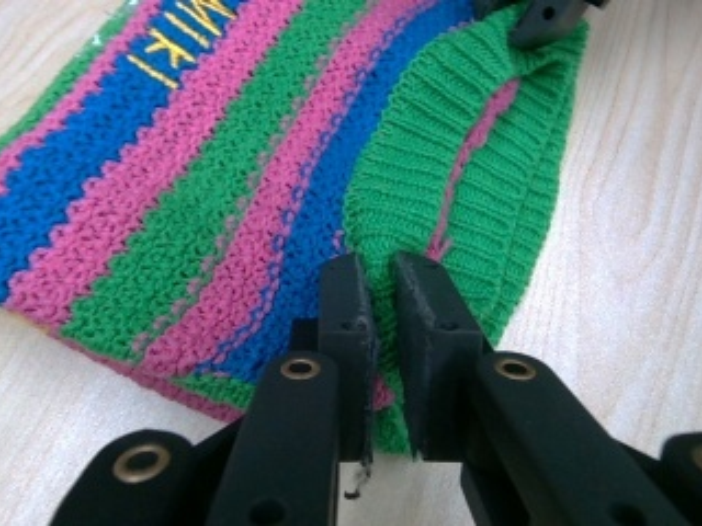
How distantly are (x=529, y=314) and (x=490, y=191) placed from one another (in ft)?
0.12

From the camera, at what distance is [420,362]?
77 mm

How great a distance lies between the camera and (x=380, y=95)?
0.12 meters

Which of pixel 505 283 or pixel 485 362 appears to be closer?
pixel 485 362

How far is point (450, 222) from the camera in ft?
0.36

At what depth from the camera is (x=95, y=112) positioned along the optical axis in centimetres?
9.5

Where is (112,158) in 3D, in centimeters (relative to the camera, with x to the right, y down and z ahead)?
(-4.7, -2.1, 9.3)

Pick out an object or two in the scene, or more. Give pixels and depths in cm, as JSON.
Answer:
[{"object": "yellow lettering", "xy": [165, 42], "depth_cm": 10.5}, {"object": "striped knit hat", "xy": [200, 198], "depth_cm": 9.5}]

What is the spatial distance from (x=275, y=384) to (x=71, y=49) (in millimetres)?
144

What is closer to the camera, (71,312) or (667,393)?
(71,312)

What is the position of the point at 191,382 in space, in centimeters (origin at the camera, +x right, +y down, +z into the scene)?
(-3.0, 2.2, 8.8)

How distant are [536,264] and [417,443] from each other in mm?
69

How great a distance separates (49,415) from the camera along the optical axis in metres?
0.11

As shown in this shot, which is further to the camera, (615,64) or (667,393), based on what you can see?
(615,64)

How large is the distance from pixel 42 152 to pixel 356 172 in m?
0.06

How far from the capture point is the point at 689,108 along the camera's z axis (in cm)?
15.1

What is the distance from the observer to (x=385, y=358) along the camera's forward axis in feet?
0.31

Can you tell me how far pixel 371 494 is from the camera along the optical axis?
4.35 inches
